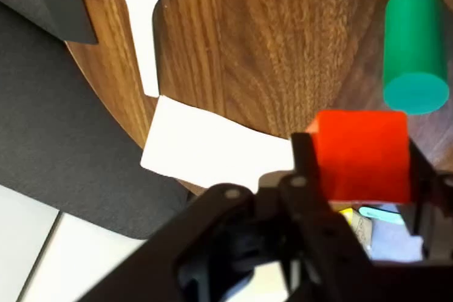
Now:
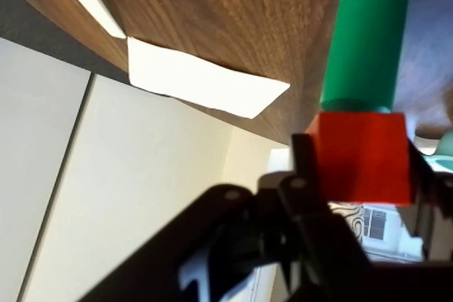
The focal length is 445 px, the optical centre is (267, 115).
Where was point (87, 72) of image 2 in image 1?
[56, 208]
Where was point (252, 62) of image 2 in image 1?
[278, 119]
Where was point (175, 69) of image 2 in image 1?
[196, 137]
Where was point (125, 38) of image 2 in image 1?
[157, 97]
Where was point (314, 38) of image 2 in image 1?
[344, 81]
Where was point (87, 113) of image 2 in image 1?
[50, 254]
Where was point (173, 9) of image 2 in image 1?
[217, 55]
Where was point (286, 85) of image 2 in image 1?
hidden
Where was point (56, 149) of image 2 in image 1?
[8, 295]
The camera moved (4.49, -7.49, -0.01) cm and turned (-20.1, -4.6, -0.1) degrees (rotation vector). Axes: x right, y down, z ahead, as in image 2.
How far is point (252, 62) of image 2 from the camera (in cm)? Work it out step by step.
Match in image 1: (278, 119)
Lens distortion: small
Without the rotation = (278, 119) rotated by (20.1, 4.6, 0.1) degrees = (316, -44)
Parallax in y = -44 - 62 = -106 px
Pixels from centre = -44 - 115 = -159 px
Depth = (focal length * move down - pixels from centre * move ahead) / parallax = (445 * (-7.49) - (-159) * (-0.01)) / (-106) = (-3333.05 - 1.59) / (-106) = -3334.64 / (-106) = 31.5 cm
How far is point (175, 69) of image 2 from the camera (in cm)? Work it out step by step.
Match in image 1: (196, 137)
Lens distortion: small
Without the rotation = (196, 137) rotated by (20.1, 4.6, 0.1) degrees = (230, -23)
Parallax in y = -23 - 69 = -92 px
Pixels from centre = -23 - 115 = -138 px
Depth = (focal length * move down - pixels from centre * move ahead) / parallax = (445 * (-7.49) - (-138) * (-0.01)) / (-92) = (-3333.05 - 1.38) / (-92) = -3334.43 / (-92) = 36.2 cm
